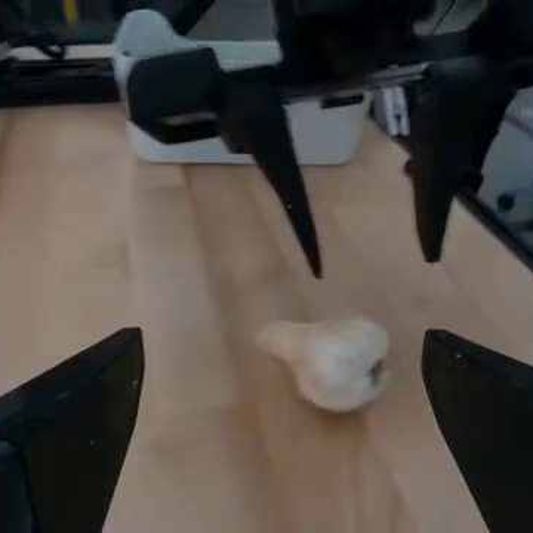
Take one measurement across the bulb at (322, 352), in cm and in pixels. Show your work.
True size ≈ 3.9 cm
Endpoints: (322, 320), (322, 409)
Size in pixels = 409 − 320 = 89 px
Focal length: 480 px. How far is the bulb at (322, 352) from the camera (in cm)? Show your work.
Depth = focal length × true size ÷ size in pixels = 480 × 3.9 ÷ 89 = 21.0 cm
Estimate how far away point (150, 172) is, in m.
0.368
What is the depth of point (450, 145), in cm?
19.7
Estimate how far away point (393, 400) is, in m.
0.221
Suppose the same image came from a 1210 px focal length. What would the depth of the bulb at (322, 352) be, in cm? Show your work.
Depth = focal length × true size ÷ size in pixels = 1210 × 3.9 ÷ 89 = 53.0 cm
